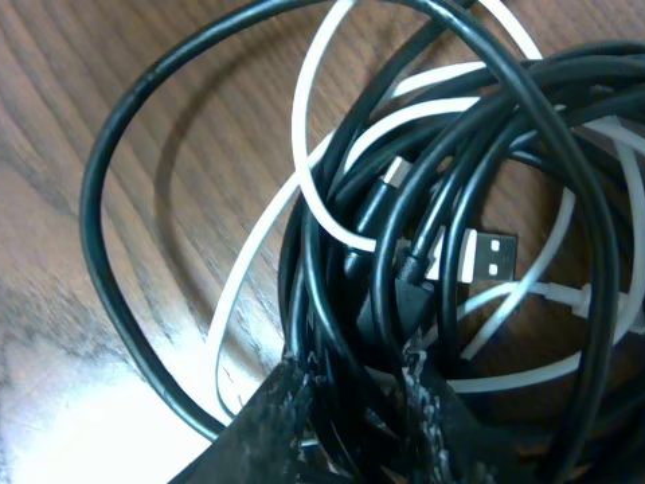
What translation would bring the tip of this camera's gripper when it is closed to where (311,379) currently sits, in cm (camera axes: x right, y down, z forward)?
(-0.7, -0.7, -0.7)

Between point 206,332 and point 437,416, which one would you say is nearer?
point 437,416

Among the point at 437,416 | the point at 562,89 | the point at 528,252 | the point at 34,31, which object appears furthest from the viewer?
the point at 34,31

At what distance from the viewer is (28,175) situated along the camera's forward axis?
0.129 metres

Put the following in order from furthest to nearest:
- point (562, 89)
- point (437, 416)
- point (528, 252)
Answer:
point (528, 252) → point (562, 89) → point (437, 416)

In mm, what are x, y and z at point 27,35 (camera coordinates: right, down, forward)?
(-88, -62, 133)

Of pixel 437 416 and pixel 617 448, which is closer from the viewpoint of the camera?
pixel 437 416

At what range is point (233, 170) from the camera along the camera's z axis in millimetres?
123

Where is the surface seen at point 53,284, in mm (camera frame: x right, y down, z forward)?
(-76, 12, 126)

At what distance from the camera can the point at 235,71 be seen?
12.6cm

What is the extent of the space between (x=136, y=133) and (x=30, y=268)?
0.049 m

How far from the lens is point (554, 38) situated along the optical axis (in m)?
0.117

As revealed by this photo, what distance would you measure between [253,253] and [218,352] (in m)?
0.028

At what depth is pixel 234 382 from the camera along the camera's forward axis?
4.66 inches

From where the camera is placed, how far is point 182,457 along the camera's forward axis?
118mm

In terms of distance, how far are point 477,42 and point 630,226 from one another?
0.057m

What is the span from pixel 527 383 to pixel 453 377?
1.9 centimetres

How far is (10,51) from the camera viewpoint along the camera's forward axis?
13.3cm

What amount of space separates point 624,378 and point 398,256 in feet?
0.212

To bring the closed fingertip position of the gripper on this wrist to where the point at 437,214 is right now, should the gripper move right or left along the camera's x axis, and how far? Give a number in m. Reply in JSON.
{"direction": "right", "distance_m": 0.021}

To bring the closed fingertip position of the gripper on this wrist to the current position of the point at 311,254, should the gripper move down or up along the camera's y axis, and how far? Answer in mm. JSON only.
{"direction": "up", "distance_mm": 32}

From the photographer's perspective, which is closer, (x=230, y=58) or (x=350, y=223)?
(x=350, y=223)

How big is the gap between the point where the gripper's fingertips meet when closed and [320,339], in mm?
14

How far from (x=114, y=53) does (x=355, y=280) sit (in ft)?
0.322

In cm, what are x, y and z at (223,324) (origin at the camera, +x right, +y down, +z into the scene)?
(-2.6, 2.2, 11.6)

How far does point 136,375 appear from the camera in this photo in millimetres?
121

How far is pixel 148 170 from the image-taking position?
0.126 m
